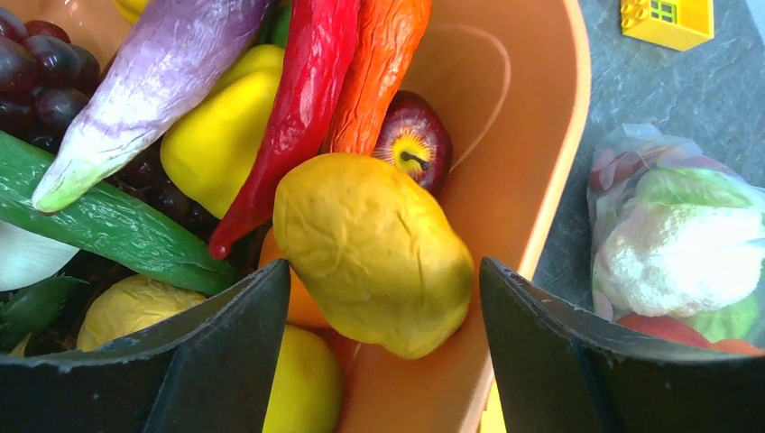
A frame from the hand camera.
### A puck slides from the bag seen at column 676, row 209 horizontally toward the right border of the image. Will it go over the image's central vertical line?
No.

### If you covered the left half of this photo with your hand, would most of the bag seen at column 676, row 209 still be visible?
Yes.

